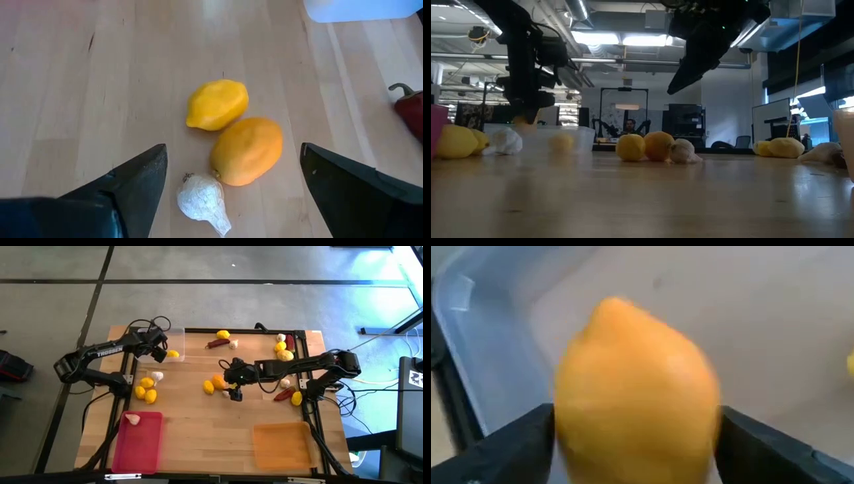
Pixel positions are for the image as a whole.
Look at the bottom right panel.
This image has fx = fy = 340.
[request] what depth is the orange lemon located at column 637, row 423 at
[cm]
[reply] Roughly 8.5 cm
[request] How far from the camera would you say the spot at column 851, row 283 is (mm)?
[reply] Roughly 171 mm
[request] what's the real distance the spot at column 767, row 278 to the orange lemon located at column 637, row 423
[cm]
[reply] Roughly 13.1 cm
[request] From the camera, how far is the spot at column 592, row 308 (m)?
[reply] Roughly 0.214 m
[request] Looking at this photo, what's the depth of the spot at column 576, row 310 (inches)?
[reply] Roughly 8.6 in
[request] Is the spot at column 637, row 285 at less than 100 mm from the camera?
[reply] Nope
